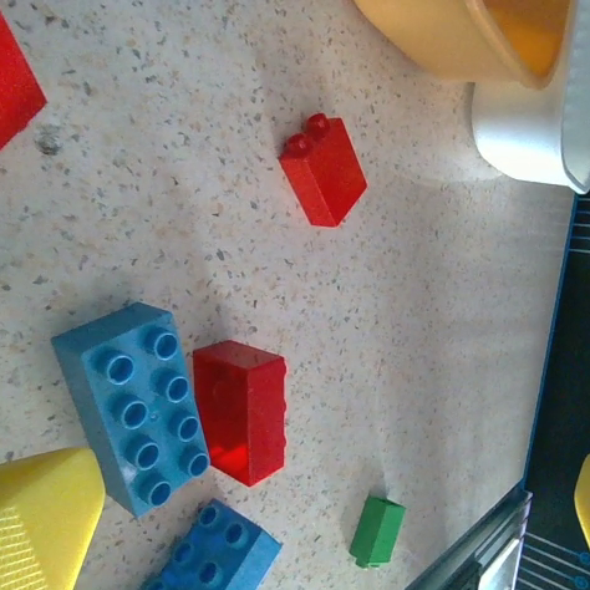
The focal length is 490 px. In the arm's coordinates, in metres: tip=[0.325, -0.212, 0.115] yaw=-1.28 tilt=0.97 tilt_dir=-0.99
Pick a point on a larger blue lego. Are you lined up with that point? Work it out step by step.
Larger blue lego: pixel (122, 361)
Going straight down, the gripper lands at: (113, 378)
Error right in the picture ≈ 0.005 m
Error up in the picture ≈ 0.003 m
Picture right, in the arm's axes = (cos(yaw), sin(yaw)) = (cos(-1.28), sin(-1.28)) = (0.287, -0.958)
Picture up, in the arm's axes = (-sin(yaw), cos(yaw)) = (0.958, 0.287)
Move = error right × picture right + error up × picture up = 0.005 × (0.287, -0.958) + 0.003 × (0.958, 0.287) = (0.004, -0.004) m
New position = tip + move = (0.325, -0.212) + (0.004, -0.004) = (0.329, -0.216) m
Length of the move = √(0.004² + (-0.004)²) = 0.006 m
Lined up (within 0.02 m)? 0.006 < 0.02, so yes
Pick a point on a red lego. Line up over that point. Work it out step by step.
Red lego: pixel (319, 161)
Going straight down, the gripper lands at: (113, 378)
Error right in the picture ≈ 0.102 m
Error up in the picture ≈ 0.063 m
Picture right, in the arm's axes = (cos(yaw), sin(yaw)) = (cos(-1.28), sin(-1.28)) = (0.287, -0.958)
Picture up, in the arm's axes = (-sin(yaw), cos(yaw)) = (0.958, 0.287)
Move = error right × picture right + error up × picture up = 0.102 × (0.287, -0.958) + 0.063 × (0.958, 0.287) = (0.090, -0.080) m
New position = tip + move = (0.325, -0.212) + (0.090, -0.080) = (0.415, -0.292) m
Length of the move = √(0.090² + (-0.080)²) = 0.120 m
Lined up to begin with (within 0.02 m)? 0.120 ≥ 0.02, so no
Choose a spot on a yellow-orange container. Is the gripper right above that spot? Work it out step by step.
Yellow-orange container: pixel (464, 40)
Going straight down, the gripper lands at: (113, 378)
Error right in the picture ≈ 0.164 m
Error up in the picture ≈ 0.118 m
Picture right, in the arm's axes = (cos(yaw), sin(yaw)) = (cos(-1.28), sin(-1.28)) = (0.287, -0.958)
Picture up, in the arm's axes = (-sin(yaw), cos(yaw)) = (0.958, 0.287)
Move = error right × picture right + error up × picture up = 0.164 × (0.287, -0.958) + 0.118 × (0.958, 0.287) = (0.160, -0.123) m
New position = tip + move = (0.325, -0.212) + (0.160, -0.123) = (0.485, -0.335) m
Length of the move = √(0.160² + (-0.123)²) = 0.202 m
Lined up (within 0.02 m)? 0.202 ≥ 0.02, so no
